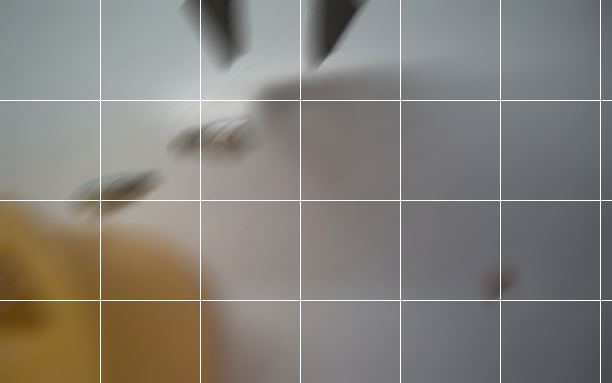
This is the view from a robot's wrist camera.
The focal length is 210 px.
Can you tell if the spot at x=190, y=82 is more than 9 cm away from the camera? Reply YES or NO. YES
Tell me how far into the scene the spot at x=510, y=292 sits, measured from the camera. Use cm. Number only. 8.4
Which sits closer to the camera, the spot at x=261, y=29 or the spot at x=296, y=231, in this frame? spot at x=296, y=231
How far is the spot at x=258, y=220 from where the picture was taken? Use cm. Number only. 9.8
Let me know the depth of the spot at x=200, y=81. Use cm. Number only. 11.8
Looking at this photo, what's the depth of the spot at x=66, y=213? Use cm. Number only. 10.9
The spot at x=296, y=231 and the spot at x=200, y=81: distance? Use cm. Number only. 9.2
